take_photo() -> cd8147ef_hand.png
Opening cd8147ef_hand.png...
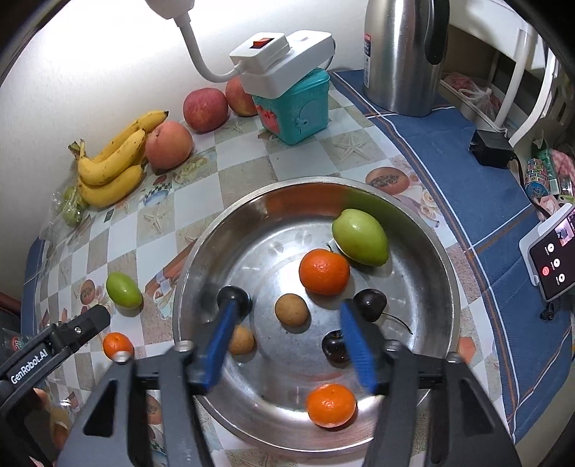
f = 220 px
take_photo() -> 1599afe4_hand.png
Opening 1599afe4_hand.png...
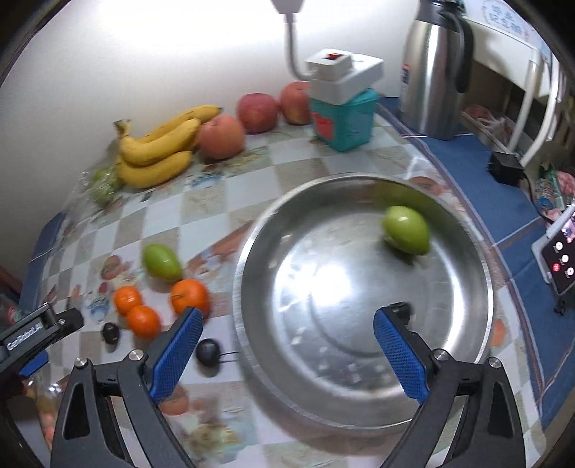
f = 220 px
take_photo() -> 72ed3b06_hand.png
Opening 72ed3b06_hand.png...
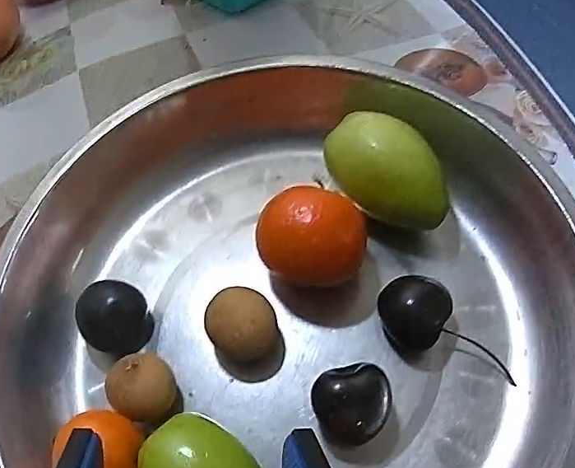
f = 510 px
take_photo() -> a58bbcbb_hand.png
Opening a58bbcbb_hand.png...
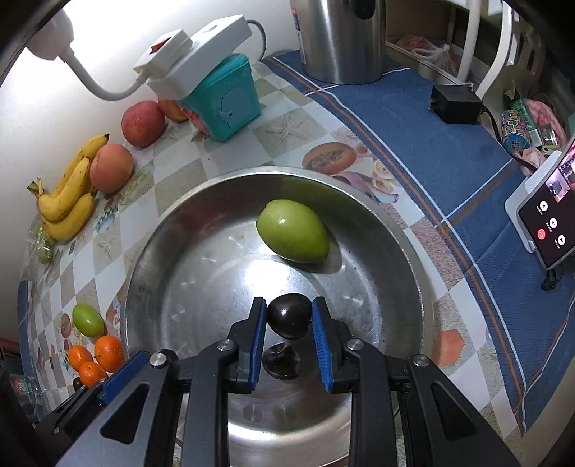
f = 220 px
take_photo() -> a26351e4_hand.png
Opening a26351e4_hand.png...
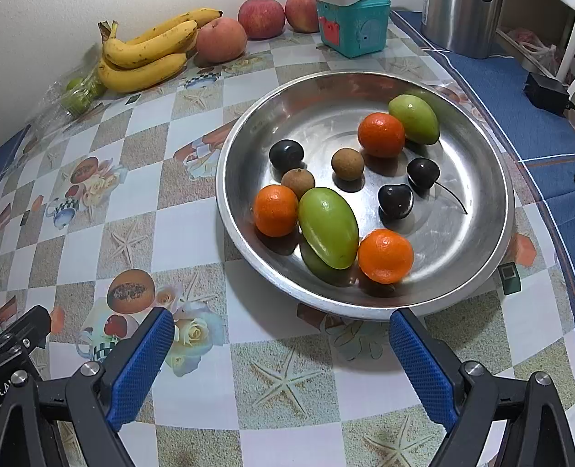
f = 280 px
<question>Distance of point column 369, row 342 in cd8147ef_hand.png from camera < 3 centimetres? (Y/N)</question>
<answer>N</answer>
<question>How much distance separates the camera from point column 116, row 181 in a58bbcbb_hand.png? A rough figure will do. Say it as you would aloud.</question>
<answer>Twenty-two centimetres</answer>
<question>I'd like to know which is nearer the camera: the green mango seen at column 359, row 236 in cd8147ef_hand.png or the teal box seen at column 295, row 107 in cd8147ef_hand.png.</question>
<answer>The green mango</answer>
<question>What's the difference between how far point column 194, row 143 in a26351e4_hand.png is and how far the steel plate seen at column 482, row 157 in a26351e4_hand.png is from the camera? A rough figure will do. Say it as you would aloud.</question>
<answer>Eight centimetres</answer>
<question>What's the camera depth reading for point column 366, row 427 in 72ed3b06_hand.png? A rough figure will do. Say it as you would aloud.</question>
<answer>Fifteen centimetres</answer>
